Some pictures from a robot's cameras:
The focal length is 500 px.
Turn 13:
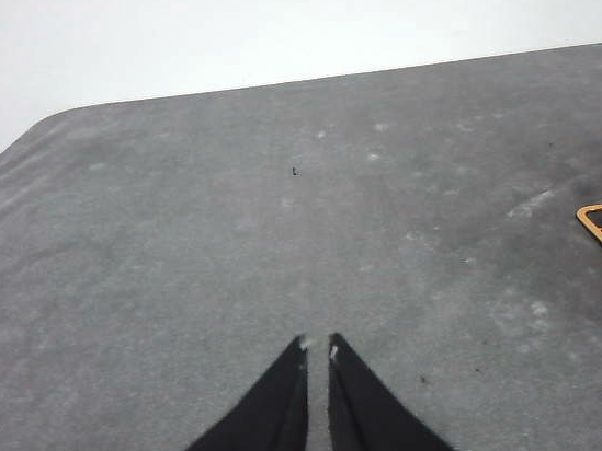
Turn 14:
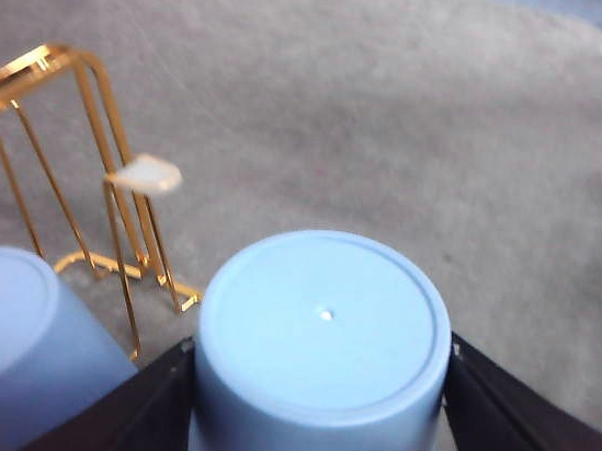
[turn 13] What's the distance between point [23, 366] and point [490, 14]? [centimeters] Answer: 65.7
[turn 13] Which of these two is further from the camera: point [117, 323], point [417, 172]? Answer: point [417, 172]
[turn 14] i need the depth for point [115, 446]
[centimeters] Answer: 8.2
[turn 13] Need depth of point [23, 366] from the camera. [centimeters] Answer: 30.0
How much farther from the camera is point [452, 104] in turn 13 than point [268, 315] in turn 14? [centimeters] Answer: 44.6
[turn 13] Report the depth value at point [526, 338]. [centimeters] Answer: 26.6
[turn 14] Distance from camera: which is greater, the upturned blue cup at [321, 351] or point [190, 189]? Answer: point [190, 189]
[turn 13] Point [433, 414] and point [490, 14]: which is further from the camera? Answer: point [490, 14]
